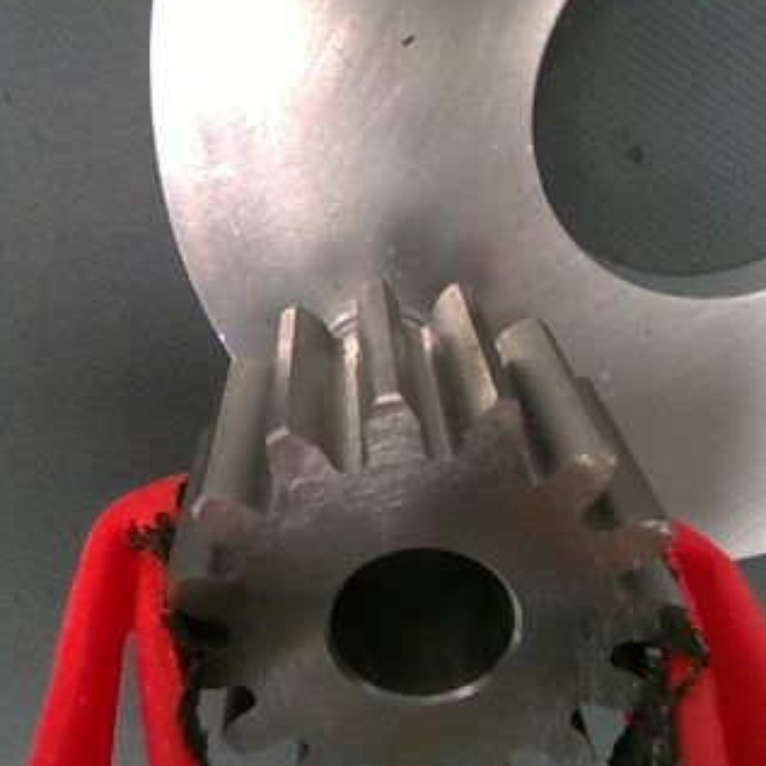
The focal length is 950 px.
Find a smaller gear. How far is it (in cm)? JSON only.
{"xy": [416, 569], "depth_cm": 8.6}
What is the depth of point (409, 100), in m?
0.11
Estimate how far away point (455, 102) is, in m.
0.11
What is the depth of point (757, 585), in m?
0.15
